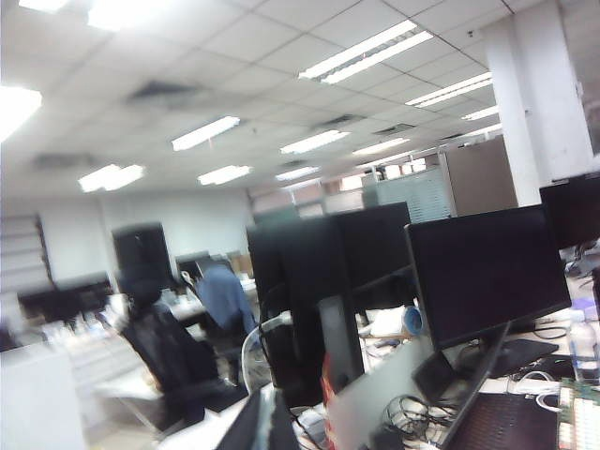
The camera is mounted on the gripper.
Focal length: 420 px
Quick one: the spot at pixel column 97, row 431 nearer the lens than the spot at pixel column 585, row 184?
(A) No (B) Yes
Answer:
(A) No
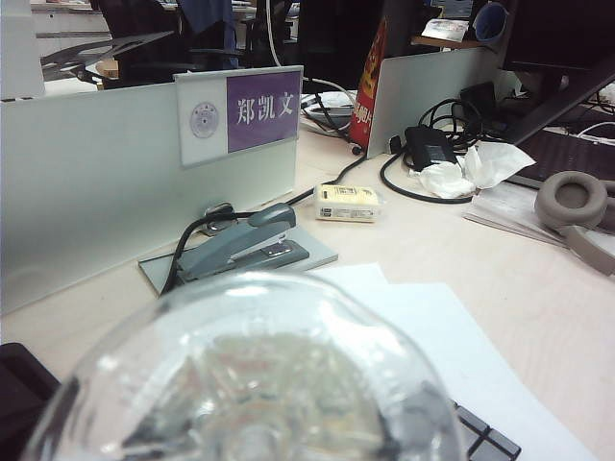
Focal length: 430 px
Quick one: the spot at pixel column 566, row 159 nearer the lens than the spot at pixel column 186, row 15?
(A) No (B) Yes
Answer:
(B) Yes
